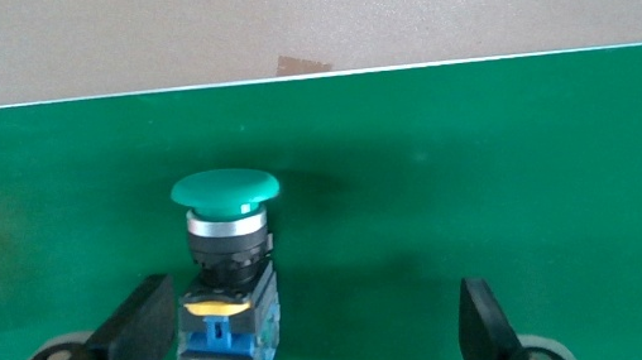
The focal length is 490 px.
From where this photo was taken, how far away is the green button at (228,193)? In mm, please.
172 mm or so.
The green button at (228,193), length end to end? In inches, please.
Around 1.5 in, longest side.
